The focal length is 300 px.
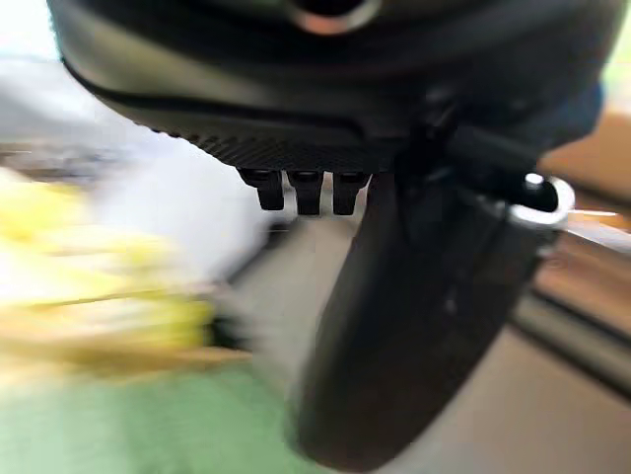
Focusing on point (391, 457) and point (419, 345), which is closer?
point (419, 345)

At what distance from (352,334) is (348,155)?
0.043 metres

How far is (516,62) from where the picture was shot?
44mm

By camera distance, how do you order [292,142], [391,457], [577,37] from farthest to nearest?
[391,457] > [292,142] > [577,37]

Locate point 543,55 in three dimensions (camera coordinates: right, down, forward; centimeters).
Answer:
(3.1, -2.8, 4.3)

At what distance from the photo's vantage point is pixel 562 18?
40 mm

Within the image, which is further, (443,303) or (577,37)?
(443,303)

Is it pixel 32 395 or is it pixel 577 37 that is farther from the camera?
pixel 32 395

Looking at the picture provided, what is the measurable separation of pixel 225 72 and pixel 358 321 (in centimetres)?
5.7

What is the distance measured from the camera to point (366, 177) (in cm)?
11.3

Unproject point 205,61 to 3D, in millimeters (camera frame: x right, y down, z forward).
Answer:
(-19, -28, 45)

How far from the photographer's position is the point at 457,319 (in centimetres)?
6.5

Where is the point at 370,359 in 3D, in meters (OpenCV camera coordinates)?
(0.010, 0.028, 0.076)

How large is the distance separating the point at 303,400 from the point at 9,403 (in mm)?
300

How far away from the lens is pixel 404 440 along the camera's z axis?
3.49 inches

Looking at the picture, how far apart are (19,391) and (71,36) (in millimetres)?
355

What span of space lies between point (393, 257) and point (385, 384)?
0.037m

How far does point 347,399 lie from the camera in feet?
0.283

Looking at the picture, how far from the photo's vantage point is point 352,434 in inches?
3.63

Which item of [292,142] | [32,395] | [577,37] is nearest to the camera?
[577,37]

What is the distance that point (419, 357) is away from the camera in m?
0.071

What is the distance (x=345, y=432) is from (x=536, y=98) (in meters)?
0.096

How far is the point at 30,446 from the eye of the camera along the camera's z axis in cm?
21.7
